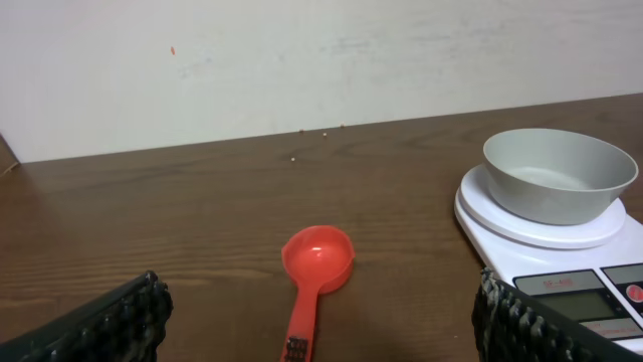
Estimate the distance between the camera and the point at [469, 132]. Report lengths in cm.
54.2 cm

From where this photo was taken, how far away is the point at [559, 293] (cm)?
24.7 cm

depth of the point at [253, 243]
Report lengths in cm.
35.7 cm

what depth is the point at [601, 18] at
Report lengths in cm.
54.5 cm

what depth is the point at [438, 102] at
Report lengths in cm.
60.2 cm

